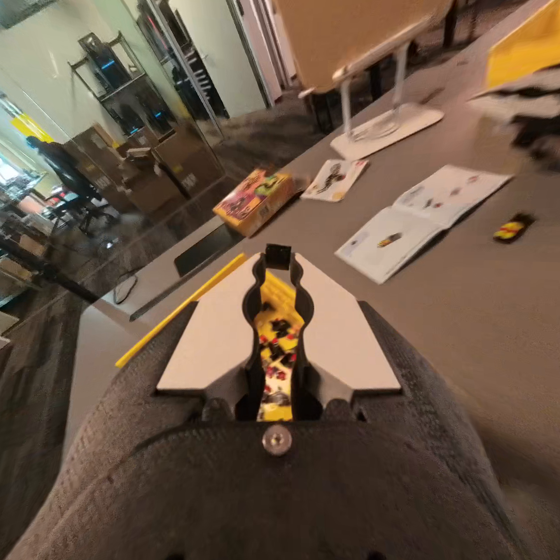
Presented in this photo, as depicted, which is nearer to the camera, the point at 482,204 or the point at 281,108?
the point at 482,204

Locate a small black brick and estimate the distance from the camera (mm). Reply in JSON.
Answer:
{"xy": [278, 250], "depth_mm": 147}

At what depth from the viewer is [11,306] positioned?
2916mm

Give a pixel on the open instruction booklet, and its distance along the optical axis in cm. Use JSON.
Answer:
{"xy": [424, 218], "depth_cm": 37.6}

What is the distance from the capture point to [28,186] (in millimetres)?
3980

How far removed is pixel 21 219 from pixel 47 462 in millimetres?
3990

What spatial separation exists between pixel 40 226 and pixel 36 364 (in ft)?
9.704

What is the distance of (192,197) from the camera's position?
8.876 feet

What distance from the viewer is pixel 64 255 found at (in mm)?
3243

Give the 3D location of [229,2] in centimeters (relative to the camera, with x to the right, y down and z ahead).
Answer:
(-63.9, -352.4, 298.3)

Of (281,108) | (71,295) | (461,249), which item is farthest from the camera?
(281,108)

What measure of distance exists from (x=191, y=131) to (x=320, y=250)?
2.711 meters

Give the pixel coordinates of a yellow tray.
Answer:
(181, 306)

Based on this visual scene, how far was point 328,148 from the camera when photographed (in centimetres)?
65.3

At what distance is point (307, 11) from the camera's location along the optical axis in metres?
0.422

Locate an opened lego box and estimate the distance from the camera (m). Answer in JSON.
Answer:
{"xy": [254, 201], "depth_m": 0.522}

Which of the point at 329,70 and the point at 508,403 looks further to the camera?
the point at 329,70

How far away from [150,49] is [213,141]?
1663 millimetres

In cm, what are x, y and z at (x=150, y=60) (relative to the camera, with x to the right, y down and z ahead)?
(-212.4, -360.8, 386.7)

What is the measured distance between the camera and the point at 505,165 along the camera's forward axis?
1.260 ft

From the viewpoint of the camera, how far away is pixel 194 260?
1.849ft

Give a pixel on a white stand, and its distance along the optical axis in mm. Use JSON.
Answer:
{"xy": [388, 127], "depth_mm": 578}
